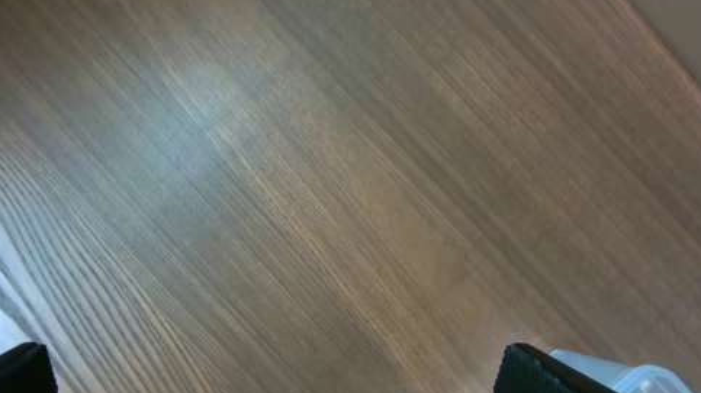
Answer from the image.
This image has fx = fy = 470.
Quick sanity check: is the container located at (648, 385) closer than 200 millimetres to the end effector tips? nope
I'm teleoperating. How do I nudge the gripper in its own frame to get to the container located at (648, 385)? right 254 millimetres, then down 184 millimetres, then forward 162 millimetres
